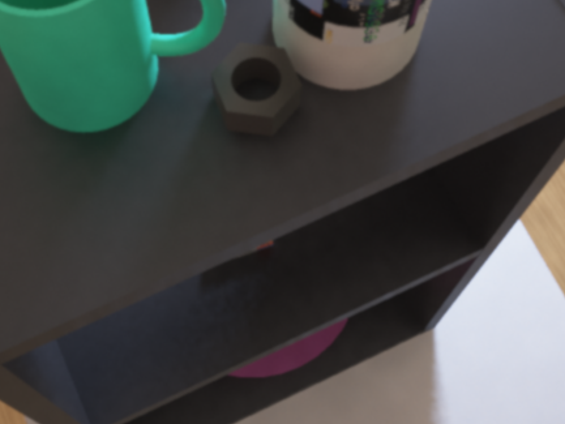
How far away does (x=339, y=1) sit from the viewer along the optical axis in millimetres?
379

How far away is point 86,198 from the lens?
42.2 cm

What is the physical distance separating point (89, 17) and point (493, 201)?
38.3cm

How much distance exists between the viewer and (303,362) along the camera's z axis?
92.2cm

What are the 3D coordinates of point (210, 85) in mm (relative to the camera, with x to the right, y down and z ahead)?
(-37, -64, 446)

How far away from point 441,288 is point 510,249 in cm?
20.3

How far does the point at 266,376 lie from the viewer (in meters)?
0.934

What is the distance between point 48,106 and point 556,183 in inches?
68.88

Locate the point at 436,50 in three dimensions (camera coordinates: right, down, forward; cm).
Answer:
(7.8, -8.3, 45.6)

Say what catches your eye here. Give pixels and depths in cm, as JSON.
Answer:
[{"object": "mug", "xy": [91, 37], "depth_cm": 36.3}]

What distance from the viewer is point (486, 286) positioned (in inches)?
39.20

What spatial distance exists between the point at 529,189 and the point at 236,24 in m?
0.245

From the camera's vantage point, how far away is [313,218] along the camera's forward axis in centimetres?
43.6

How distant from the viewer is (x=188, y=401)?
3.025 ft

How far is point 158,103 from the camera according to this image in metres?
0.442
